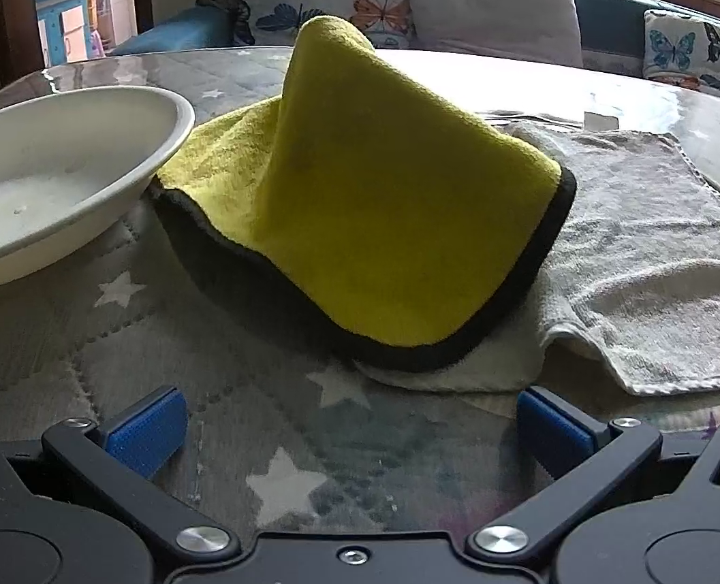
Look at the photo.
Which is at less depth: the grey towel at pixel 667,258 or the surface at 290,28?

the grey towel at pixel 667,258

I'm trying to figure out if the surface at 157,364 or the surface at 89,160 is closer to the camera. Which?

the surface at 157,364

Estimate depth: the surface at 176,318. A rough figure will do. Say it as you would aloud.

nineteen centimetres

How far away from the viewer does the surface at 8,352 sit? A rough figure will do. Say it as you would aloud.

seventeen centimetres

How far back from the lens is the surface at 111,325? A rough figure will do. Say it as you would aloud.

nineteen centimetres

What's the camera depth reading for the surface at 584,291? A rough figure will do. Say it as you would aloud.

twenty-one centimetres

